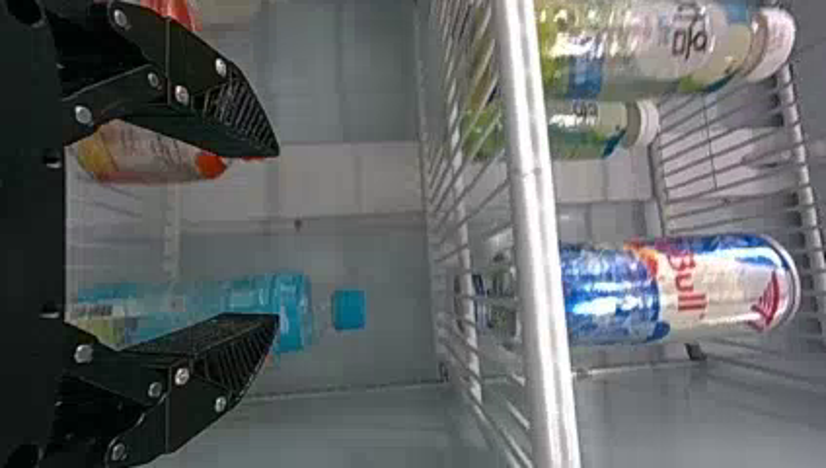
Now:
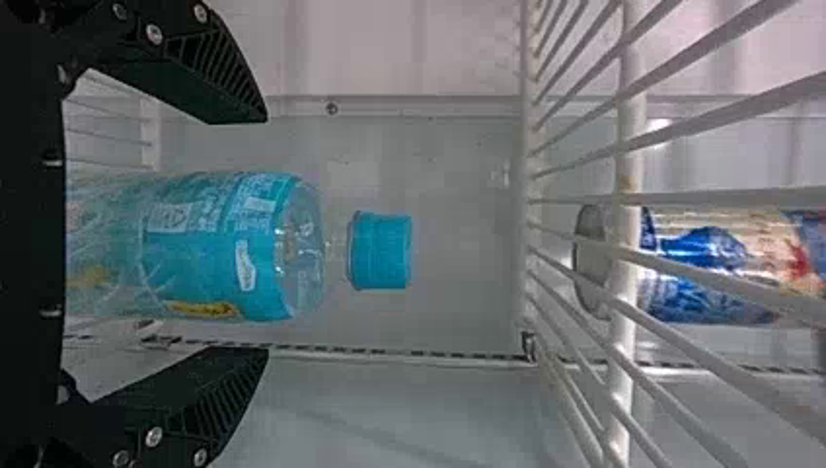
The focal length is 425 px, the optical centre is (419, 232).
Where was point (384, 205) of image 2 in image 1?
[340, 287]
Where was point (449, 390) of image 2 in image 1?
[392, 402]
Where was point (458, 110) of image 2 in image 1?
[385, 221]
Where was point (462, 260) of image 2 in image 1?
[396, 320]
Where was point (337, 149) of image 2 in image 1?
[306, 251]
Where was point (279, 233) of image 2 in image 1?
[299, 301]
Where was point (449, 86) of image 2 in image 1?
[378, 207]
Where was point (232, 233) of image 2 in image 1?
[276, 303]
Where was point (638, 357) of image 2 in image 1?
[514, 372]
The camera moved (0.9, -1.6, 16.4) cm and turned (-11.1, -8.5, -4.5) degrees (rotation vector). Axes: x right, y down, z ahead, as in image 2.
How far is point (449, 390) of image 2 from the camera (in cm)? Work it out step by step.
In image 1: (392, 402)
Lens distortion: small
Without the rotation = (392, 402) rotated by (11.1, 8.5, 4.5) degrees = (446, 312)
Parallax in y = 312 - 390 = -78 px
Pixels from centre = 312 - 232 = 80 px
Depth = (focal length × move down - pixels from centre × move ahead) / parallax = (425 × (-1.6) - 80 × 16.4) / (-78) = (-680 - 1312) / (-78) = -1992 / (-78) = 25.5 cm
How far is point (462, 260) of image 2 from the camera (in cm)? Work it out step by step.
In image 1: (396, 320)
Lens distortion: small
Without the rotation = (396, 320) rotated by (11.1, 8.5, 4.5) degrees = (456, 237)
Parallax in y = 237 - 260 = -23 px
Pixels from centre = 237 - 232 = 5 px
Depth = (focal length × move down - pixels from centre × move ahead) / parallax = (425 × (-1.6) - 5 × 16.4) / (-23) = (-680 - 82) / (-23) = -762 / (-23) = 33.1 cm
